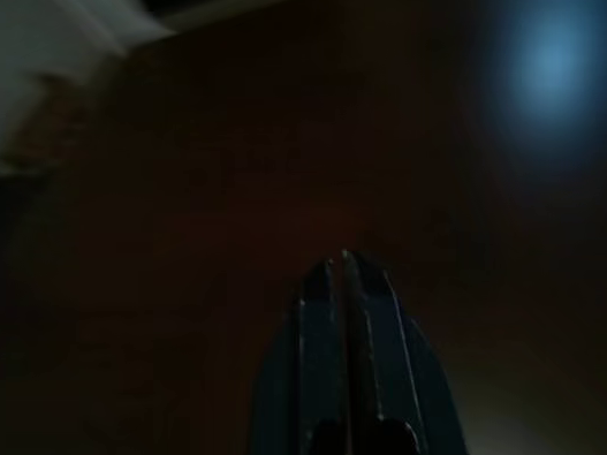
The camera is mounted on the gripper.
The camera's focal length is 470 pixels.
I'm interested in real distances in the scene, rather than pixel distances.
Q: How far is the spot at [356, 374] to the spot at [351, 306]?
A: 1.4 cm
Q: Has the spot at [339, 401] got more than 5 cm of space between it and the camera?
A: yes
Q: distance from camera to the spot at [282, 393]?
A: 7.3 cm
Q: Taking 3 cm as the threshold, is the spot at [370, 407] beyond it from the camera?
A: yes
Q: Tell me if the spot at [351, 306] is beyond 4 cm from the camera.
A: yes
